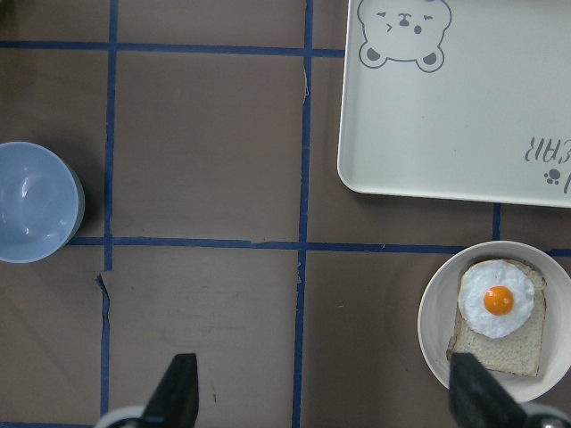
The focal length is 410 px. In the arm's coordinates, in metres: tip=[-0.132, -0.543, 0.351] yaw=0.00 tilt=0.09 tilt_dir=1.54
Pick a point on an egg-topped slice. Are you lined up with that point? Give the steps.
Egg-topped slice: at (496, 293)
Spot straight below the gripper: (297, 257)
Offset right in the image ≈ 0.231 m
Offset up in the image ≈ -0.042 m
Image right, in the arm's axes = (cos(yaw), sin(yaw)) = (cos(0.00), sin(0.00)) = (1.000, 0.000)
Image up, in the arm's axes = (-sin(yaw), cos(yaw)) = (0.000, 1.000)
Move = offset right * image right + offset up * image up = 0.231 * (1.000, 0.000) + (-0.042) * (0.000, 1.000) = (0.231, -0.042) m
Goal = tip + move = (-0.132, -0.543) + (0.231, -0.042) = (0.099, -0.585) m
Length of the move = sqrt(0.231^2 + (-0.042)^2) = 0.235 m
Lined up (within 0.02 m)? 0.235 >= 0.02, so no
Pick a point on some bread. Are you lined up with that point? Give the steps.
Bread: at (512, 354)
Spot straight below the gripper: (297, 257)
Offset right in the image ≈ 0.258 m
Offset up in the image ≈ -0.119 m
Image right, in the arm's axes = (cos(yaw), sin(yaw)) = (cos(0.00), sin(0.00)) = (1.000, 0.000)
Image up, in the arm's axes = (-sin(yaw), cos(yaw)) = (0.000, 1.000)
Move = offset right * image right + offset up * image up = 0.258 * (1.000, 0.000) + (-0.119) * (0.000, 1.000) = (0.258, -0.119) m
Goal = tip + move = (-0.132, -0.543) + (0.258, -0.119) = (0.126, -0.662) m
Length of the move = sqrt(0.258^2 + (-0.119)^2) = 0.284 m
Lined up (within 0.02 m)? 0.284 >= 0.02, so no
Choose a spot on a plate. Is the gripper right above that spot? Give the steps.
Plate: at (437, 311)
Spot straight below the gripper: (297, 257)
Offset right in the image ≈ 0.171 m
Offset up in the image ≈ -0.068 m
Image right, in the arm's axes = (cos(yaw), sin(yaw)) = (cos(0.00), sin(0.00)) = (1.000, 0.000)
Image up, in the arm's axes = (-sin(yaw), cos(yaw)) = (0.000, 1.000)
Move = offset right * image right + offset up * image up = 0.171 * (1.000, 0.000) + (-0.068) * (0.000, 1.000) = (0.171, -0.068) m
Goal = tip + move = (-0.132, -0.543) + (0.171, -0.068) = (0.039, -0.611) m
Length of the move = sqrt(0.171^2 + (-0.068)^2) = 0.184 m
Lined up (within 0.02 m)? 0.184 >= 0.02, so no
